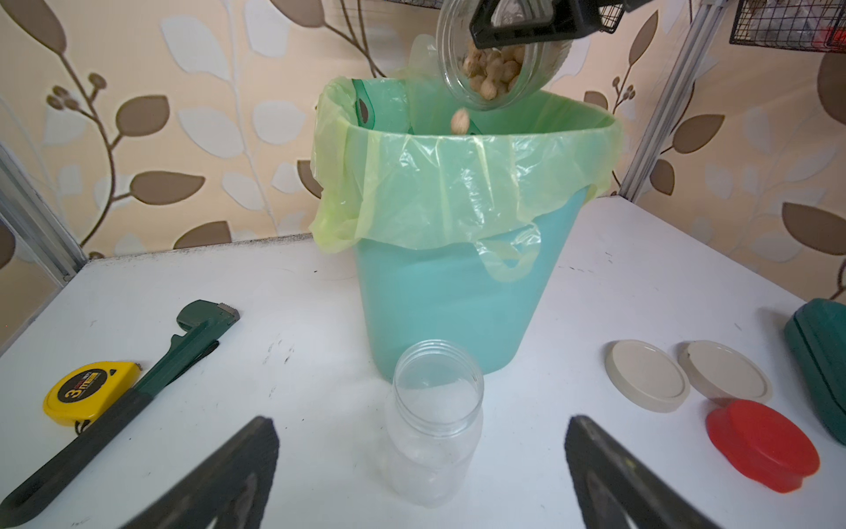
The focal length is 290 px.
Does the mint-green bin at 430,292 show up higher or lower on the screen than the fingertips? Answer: higher
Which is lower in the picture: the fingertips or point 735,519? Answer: point 735,519
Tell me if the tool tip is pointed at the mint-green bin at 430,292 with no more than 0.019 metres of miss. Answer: no
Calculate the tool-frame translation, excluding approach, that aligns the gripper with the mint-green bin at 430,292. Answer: right by 0.007 metres, down by 0.036 metres
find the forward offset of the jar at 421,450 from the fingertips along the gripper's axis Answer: 0.056 metres
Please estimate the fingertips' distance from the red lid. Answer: 0.376 metres
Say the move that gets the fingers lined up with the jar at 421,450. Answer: left by 0.000 metres, down by 0.098 metres
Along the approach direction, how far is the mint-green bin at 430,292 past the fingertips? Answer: 0.135 metres
